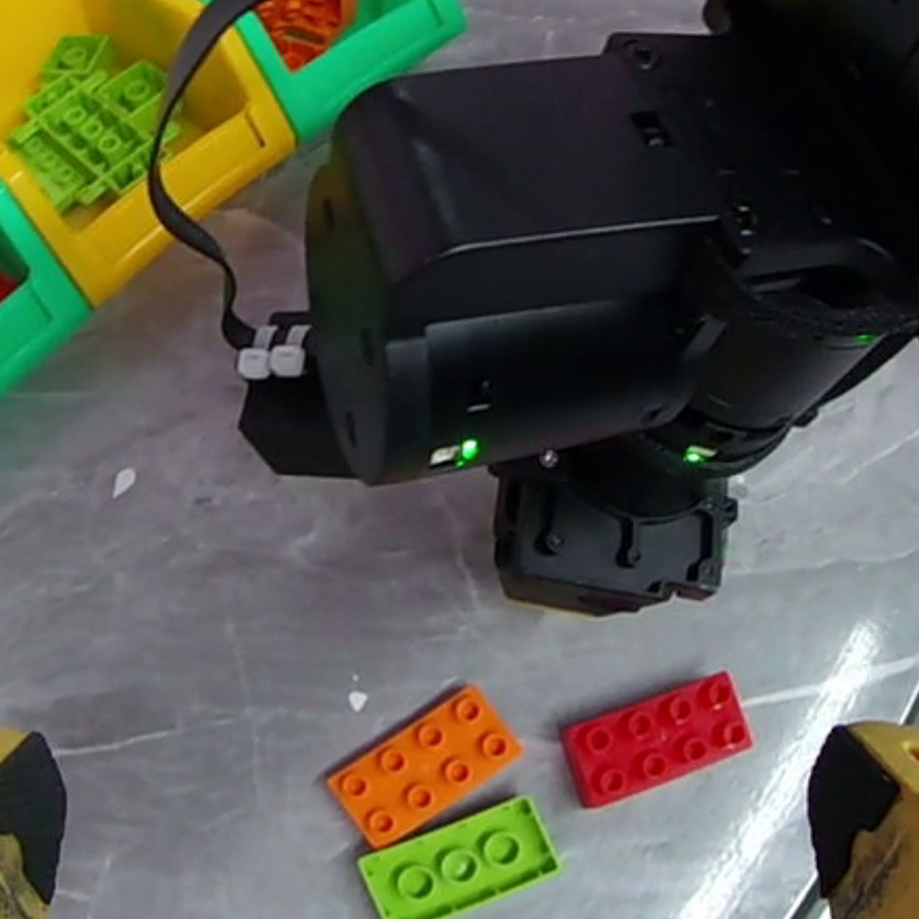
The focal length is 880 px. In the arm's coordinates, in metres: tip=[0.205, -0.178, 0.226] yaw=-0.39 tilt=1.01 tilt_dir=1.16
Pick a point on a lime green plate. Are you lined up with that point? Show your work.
Lime green plate: at (463, 863)
Going straight down, the gripper lands at: (417, 810)
Error right in the image ≈ 0.017 m
Error up in the image ≈ -0.019 m
Image right, in the arm's axes = (cos(yaw), sin(yaw)) = (cos(-0.39), sin(-0.39)) = (0.925, -0.380)
Image up, in the arm's axes = (-sin(yaw), cos(yaw)) = (0.380, 0.925)
Move = error right * image right + error up * image up = 0.017 * (0.925, -0.380) + (-0.019) * (0.380, 0.925) = (0.009, -0.024) m
Target = tip + move = (0.205, -0.178) + (0.009, -0.024) = (0.214, -0.202) m
Distance to move = sqrt(0.009^2 + (-0.024)^2) = 0.026 m
Lined up (within 0.02 m)? 0.026 >= 0.02, so no
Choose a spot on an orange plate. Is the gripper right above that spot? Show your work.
Orange plate: at (426, 765)
Going straight down, the gripper lands at: (417, 810)
Error right in the image ≈ 0.003 m
Error up in the image ≈ 0.017 m
Image right, in the arm's axes = (cos(yaw), sin(yaw)) = (cos(-0.39), sin(-0.39)) = (0.925, -0.380)
Image up, in the arm's axes = (-sin(yaw), cos(yaw)) = (0.380, 0.925)
Move = error right * image right + error up * image up = 0.003 * (0.925, -0.380) + 0.017 * (0.380, 0.925) = (0.009, 0.015) m
Target = tip + move = (0.205, -0.178) + (0.009, 0.015) = (0.214, -0.163) m
Distance to move = sqrt(0.009^2 + 0.015^2) = 0.017 m
Lined up (within 0.02 m)? 0.017 < 0.02, so yes
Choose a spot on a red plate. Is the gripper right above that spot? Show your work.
Red plate: at (657, 736)
Going straight down, the gripper lands at: (417, 810)
Error right in the image ≈ 0.084 m
Error up in the image ≈ 0.025 m
Image right, in the arm's axes = (cos(yaw), sin(yaw)) = (cos(-0.39), sin(-0.39)) = (0.925, -0.380)
Image up, in the arm's axes = (-sin(yaw), cos(yaw)) = (0.380, 0.925)
Move = error right * image right + error up * image up = 0.084 * (0.925, -0.380) + 0.025 * (0.380, 0.925) = (0.087, -0.009) m
Target = tip + move = (0.205, -0.178) + (0.087, -0.009) = (0.292, -0.187) m
Distance to move = sqrt(0.087^2 + (-0.009)^2) = 0.087 m
Lined up (within 0.02 m)? 0.087 >= 0.02, so no
